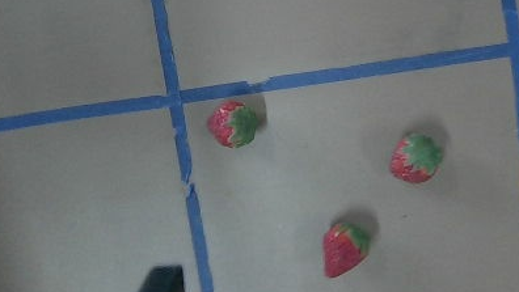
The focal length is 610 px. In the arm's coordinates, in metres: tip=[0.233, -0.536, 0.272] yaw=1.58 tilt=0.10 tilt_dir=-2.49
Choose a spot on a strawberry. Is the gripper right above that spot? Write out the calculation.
Strawberry: pixel (416, 159)
Going straight down, the gripper lands at: (364, 128)
Error right in the image ≈ 0.033 m
Error up in the image ≈ -0.016 m
Image right, in the arm's axes = (cos(yaw), sin(yaw)) = (cos(1.58), sin(1.58)) = (-0.009, 1.000)
Image up, in the arm's axes = (-sin(yaw), cos(yaw)) = (-1.000, -0.009)
Move = error right × image right + error up × image up = 0.033 × (-0.009, 1.000) + (-0.016) × (-1.000, -0.009) = (0.016, 0.033) m
Goal = tip + move = (0.233, -0.536) + (0.016, 0.033) = (0.249, -0.503) m
Length of the move = √(0.016² + 0.033²) = 0.037 m
Lined up (within 0.02 m)? 0.037 ≥ 0.02, so no
